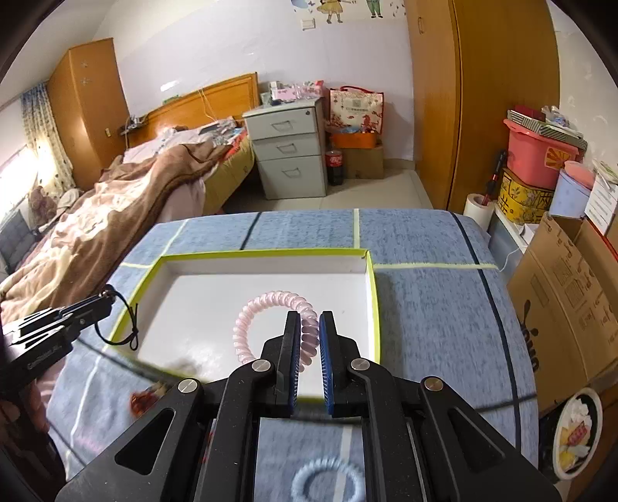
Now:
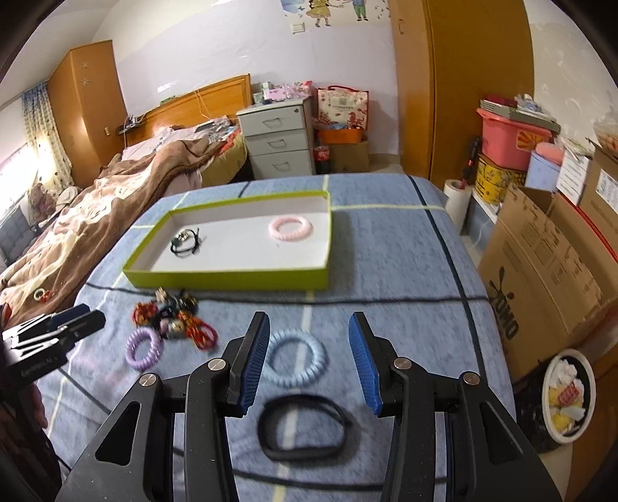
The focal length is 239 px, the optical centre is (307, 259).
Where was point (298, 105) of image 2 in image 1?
[310, 107]
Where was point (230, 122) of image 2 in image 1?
[236, 124]
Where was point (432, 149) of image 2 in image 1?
[456, 161]
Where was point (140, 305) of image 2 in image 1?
[136, 395]
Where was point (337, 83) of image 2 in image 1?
[350, 84]
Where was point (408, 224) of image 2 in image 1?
[461, 295]
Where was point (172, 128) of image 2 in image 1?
[175, 129]
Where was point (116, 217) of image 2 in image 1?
[110, 237]
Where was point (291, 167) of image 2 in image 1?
[301, 174]
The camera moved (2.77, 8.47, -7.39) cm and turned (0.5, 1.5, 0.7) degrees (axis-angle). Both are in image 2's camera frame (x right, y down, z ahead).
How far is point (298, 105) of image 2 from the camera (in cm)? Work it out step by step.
In image 1: (310, 107)
Lens distortion: too large to triangulate
Depth by eye ≈ 110.3 cm
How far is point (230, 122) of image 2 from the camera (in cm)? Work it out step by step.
In image 1: (236, 124)
Lens distortion: too large to triangulate
Depth by eye ≈ 146.5 cm
